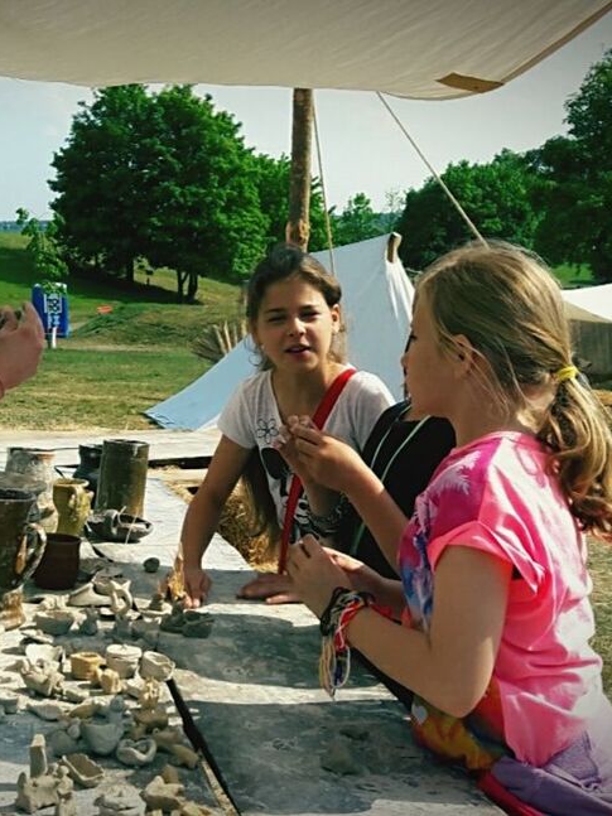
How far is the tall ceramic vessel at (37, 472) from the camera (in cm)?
288.5
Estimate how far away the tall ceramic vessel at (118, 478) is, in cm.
325.6
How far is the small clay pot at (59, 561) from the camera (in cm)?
258.8
